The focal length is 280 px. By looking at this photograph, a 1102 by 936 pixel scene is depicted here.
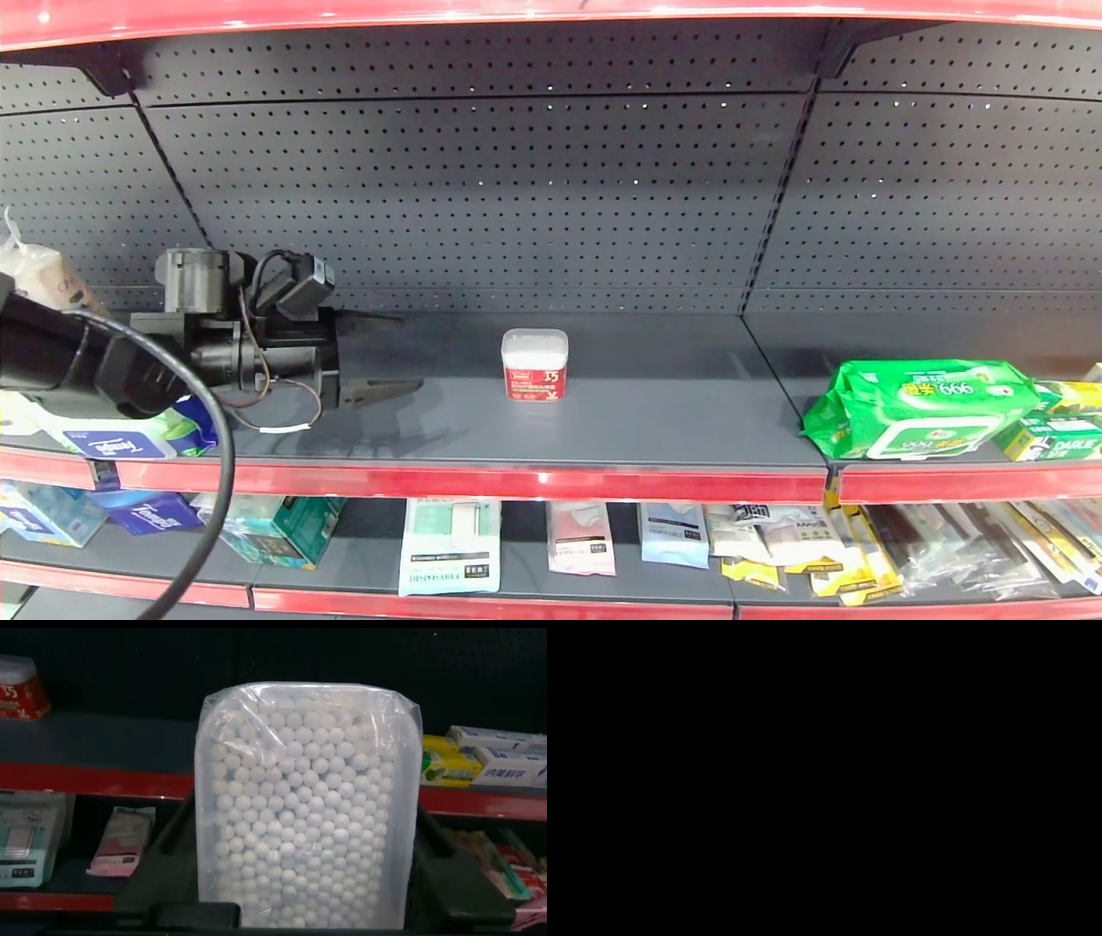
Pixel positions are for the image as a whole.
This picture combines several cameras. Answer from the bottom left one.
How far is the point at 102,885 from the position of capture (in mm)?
690

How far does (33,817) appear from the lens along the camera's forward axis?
68.4 cm

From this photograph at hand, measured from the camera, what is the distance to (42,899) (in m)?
0.667

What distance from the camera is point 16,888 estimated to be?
0.656 m

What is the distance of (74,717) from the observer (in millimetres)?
485

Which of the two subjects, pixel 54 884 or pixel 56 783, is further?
pixel 54 884

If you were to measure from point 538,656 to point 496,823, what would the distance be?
555mm

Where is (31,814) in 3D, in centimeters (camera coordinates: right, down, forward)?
(-59.1, 8.3, 68.4)

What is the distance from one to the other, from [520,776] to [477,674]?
0.313m

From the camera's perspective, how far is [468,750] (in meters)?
0.460

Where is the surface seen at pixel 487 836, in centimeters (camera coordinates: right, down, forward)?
(70.5, 17.9, 89.6)

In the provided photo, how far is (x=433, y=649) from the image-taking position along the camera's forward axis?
1.966 feet

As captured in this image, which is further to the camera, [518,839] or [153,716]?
[518,839]

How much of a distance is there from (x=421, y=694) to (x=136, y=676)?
0.636m

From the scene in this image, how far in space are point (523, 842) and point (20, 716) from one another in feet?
4.484

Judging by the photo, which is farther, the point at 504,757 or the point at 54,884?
the point at 54,884

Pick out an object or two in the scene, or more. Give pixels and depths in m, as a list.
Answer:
- tub (22, 686): 0.429 m

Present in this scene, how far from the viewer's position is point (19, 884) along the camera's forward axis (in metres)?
0.653
